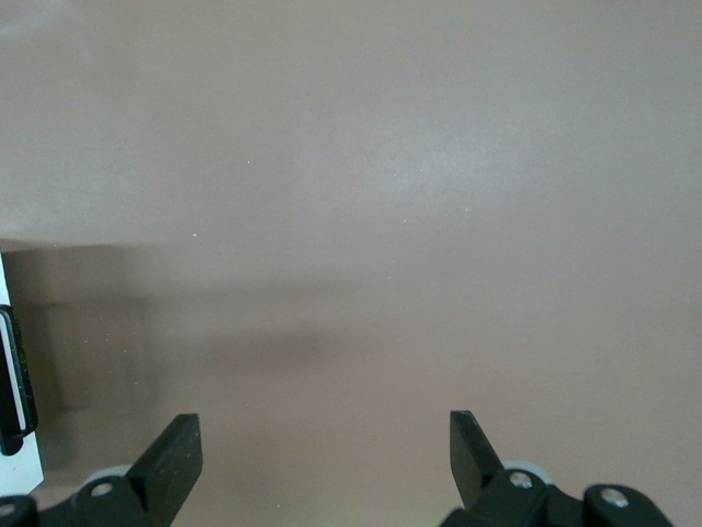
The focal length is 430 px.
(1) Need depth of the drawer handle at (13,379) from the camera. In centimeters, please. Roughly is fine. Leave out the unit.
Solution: 52
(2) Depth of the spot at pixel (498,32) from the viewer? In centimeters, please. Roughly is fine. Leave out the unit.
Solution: 59
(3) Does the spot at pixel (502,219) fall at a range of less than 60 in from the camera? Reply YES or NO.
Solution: YES
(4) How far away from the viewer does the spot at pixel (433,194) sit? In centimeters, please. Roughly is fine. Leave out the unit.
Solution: 62
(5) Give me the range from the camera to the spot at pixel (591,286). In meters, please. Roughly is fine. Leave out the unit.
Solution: 0.63
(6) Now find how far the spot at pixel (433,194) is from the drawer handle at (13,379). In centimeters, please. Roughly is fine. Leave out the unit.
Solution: 60
